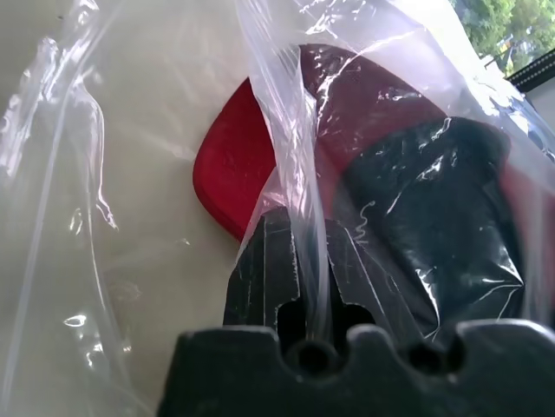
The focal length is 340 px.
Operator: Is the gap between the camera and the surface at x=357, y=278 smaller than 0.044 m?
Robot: No
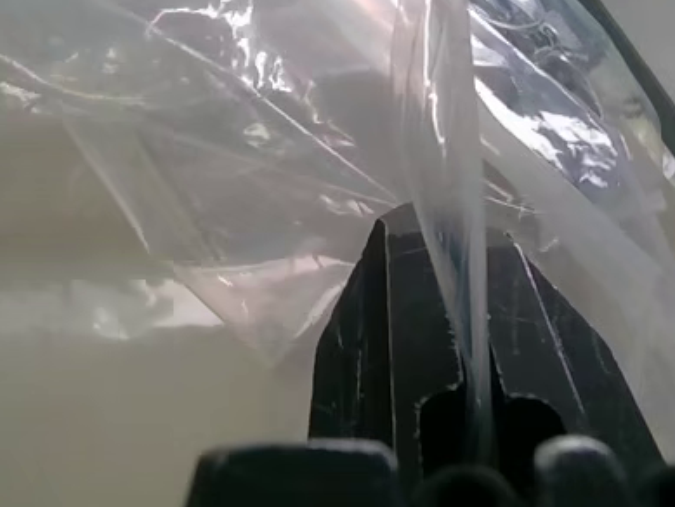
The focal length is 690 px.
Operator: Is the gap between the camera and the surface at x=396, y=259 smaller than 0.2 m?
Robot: Yes
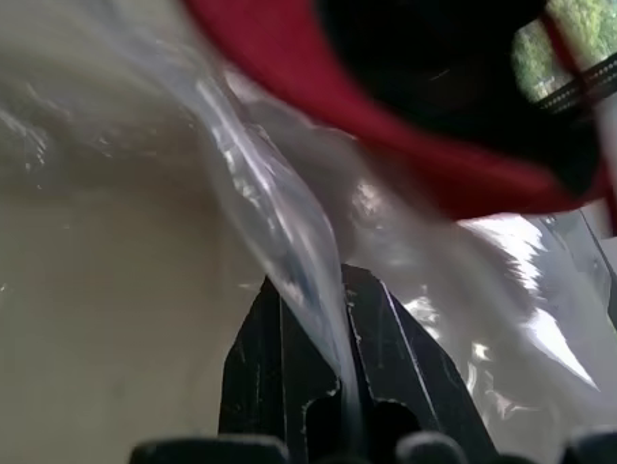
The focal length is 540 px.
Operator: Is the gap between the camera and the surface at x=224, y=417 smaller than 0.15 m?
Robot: Yes
